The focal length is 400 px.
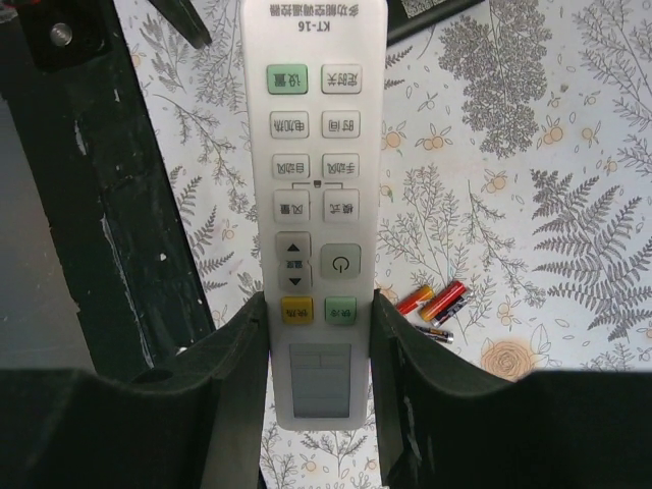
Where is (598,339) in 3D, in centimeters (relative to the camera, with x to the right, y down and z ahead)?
(22.8, 7.6, 33.1)

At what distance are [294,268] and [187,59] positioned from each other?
0.987 ft

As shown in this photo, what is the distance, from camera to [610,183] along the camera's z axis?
323 mm

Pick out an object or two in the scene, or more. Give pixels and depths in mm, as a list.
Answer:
- white remote control [316, 183]: 111 mm

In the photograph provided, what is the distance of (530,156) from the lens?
327mm

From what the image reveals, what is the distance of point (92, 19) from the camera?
0.348 m

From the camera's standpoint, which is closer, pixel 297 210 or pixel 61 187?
pixel 297 210

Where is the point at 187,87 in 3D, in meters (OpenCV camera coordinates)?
(-0.121, -0.141, 0.347)

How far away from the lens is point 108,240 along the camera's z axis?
1.181ft

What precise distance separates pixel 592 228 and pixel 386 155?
180mm

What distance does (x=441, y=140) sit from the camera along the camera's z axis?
0.332m

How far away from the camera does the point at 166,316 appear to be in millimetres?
363

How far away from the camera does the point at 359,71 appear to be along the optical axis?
9.9 centimetres

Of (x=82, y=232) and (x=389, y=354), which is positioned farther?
(x=82, y=232)

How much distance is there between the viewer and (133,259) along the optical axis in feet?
1.187

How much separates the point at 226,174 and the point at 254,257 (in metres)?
0.076

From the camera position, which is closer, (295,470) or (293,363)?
(293,363)

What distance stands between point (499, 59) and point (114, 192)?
351 millimetres
